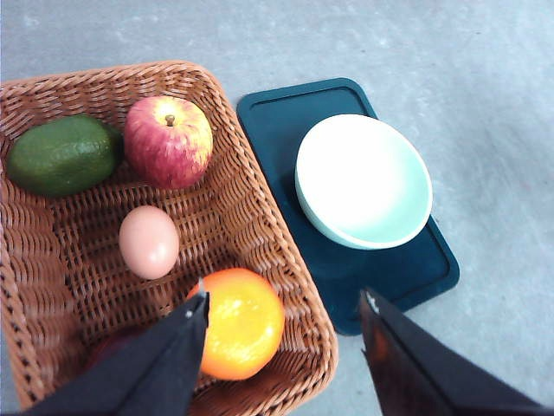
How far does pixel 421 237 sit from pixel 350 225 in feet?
0.284

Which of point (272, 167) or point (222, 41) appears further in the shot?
point (222, 41)

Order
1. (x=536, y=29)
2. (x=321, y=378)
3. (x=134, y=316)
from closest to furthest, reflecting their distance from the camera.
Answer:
1. (x=321, y=378)
2. (x=134, y=316)
3. (x=536, y=29)

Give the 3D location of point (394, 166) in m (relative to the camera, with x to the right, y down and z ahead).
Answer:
(0.112, -0.043, 0.417)

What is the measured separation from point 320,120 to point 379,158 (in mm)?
85

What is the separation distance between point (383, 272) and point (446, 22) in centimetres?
42.8

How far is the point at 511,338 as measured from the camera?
1.364 feet

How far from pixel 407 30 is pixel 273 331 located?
0.481 m

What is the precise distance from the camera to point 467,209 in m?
0.472

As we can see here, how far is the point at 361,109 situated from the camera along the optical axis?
1.573 ft

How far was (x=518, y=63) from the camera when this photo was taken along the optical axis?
61.7cm

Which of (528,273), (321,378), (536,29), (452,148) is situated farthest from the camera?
(536,29)

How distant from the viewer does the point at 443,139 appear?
19.86 inches

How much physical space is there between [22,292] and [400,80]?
1.554ft

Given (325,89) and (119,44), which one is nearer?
(119,44)

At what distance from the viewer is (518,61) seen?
0.620 m

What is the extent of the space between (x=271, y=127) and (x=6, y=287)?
280 millimetres

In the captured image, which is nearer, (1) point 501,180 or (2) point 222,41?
(2) point 222,41

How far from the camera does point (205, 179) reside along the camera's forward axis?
0.372m

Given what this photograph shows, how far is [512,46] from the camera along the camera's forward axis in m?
0.631

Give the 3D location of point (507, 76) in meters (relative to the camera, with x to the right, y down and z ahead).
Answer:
(0.331, -0.197, 0.595)

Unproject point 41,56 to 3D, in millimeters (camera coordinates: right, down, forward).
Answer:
(-240, -147, 385)

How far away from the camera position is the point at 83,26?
1.354ft
